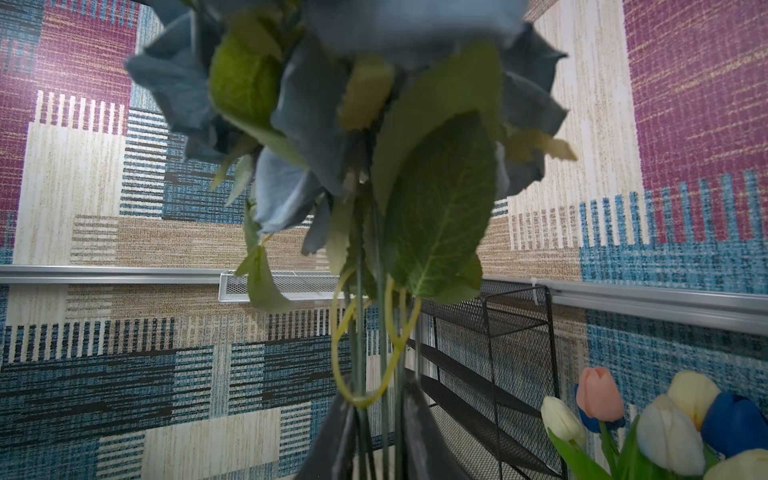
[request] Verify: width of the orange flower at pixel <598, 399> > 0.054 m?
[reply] no
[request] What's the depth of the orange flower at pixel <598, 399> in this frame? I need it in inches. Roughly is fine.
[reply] 10 in
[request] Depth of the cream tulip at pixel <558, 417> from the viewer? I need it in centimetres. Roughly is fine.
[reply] 27 cm
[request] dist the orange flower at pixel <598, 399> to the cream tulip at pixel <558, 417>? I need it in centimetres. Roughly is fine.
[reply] 5 cm
